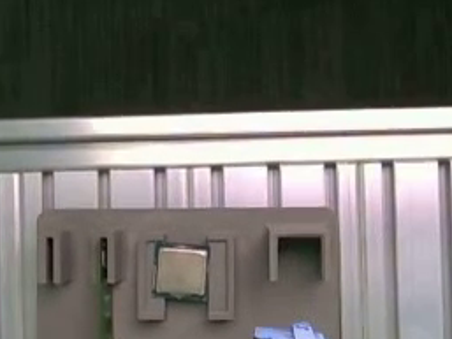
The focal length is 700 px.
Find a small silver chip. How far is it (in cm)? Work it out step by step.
Position in the image: (182, 264)
Opposite edges: (179, 297), (182, 244)
Apparent size = √((182 - 179)² + (297 - 244)²) = 53 px
Physical size ≈ 3.5 cm
Depth = focal length · physical size / apparent size = 700 · 3.5 / 53 = 46.2 cm
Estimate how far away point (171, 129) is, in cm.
48.5
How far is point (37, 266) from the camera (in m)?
0.463
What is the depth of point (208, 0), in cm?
130.7
